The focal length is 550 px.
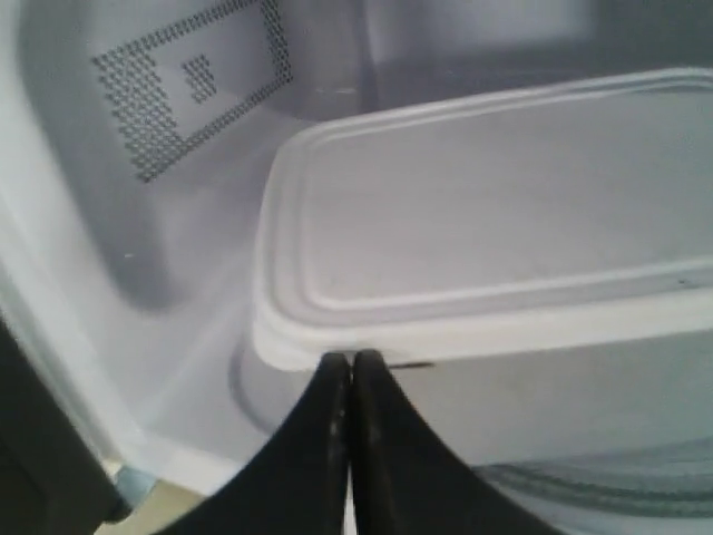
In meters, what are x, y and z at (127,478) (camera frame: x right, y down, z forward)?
(-0.095, 0.098, 0.233)

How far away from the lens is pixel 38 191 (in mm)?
177

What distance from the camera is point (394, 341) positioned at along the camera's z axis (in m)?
0.13

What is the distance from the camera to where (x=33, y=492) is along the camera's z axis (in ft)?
0.65

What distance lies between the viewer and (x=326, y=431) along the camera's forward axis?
0.08m

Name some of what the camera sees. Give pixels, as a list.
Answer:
- glass turntable (623,478)
- container (501,224)

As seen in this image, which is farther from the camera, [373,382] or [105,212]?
[105,212]

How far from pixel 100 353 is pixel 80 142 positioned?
0.08 m

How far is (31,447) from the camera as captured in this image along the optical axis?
195 mm

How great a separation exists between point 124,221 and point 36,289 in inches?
1.69

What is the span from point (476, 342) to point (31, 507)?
173mm

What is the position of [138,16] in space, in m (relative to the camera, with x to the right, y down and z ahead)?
(-0.088, -0.093, 0.226)

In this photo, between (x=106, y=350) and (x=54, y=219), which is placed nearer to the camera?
(x=54, y=219)

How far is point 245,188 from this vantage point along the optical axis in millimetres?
295

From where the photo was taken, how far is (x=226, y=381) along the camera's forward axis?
23.2 cm

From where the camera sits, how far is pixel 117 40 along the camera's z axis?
21.6cm

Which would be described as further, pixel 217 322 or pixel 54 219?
pixel 217 322

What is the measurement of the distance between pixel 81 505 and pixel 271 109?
225 mm
